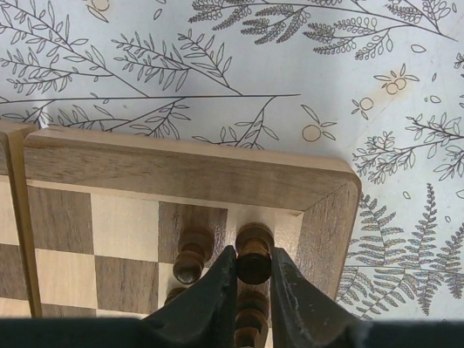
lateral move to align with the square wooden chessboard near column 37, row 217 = left 3.8 inches
